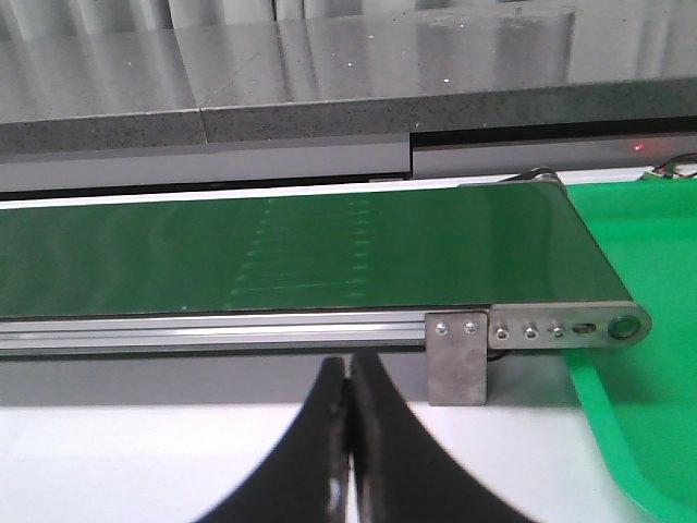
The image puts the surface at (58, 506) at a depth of 289 millimeters.
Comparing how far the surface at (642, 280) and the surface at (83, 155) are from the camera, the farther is the surface at (83, 155).
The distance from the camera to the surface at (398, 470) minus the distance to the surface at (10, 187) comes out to -552 millimeters.
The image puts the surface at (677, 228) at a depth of 448 millimeters.
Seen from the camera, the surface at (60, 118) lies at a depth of 570 millimeters.
